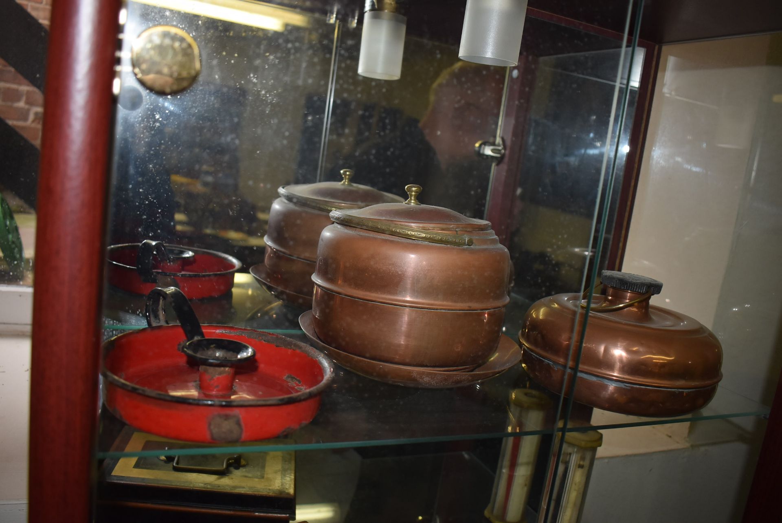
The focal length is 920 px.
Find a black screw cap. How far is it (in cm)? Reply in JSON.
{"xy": [631, 282], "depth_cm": 78.7}
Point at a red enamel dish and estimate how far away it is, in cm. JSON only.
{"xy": [212, 390], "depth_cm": 67.5}
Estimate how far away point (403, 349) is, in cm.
71.1
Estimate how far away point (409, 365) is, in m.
0.715
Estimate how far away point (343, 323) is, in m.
0.726
